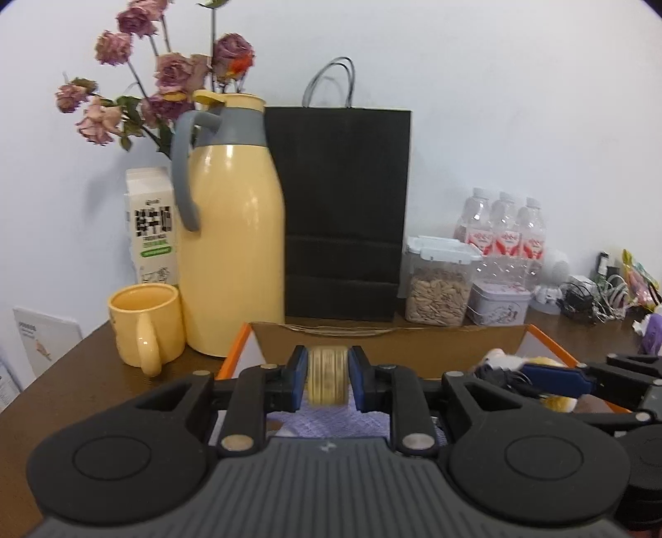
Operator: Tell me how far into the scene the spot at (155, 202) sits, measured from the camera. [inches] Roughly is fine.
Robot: 15
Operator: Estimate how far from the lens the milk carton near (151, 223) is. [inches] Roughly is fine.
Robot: 16
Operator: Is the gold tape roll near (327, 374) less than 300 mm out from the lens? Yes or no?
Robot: yes
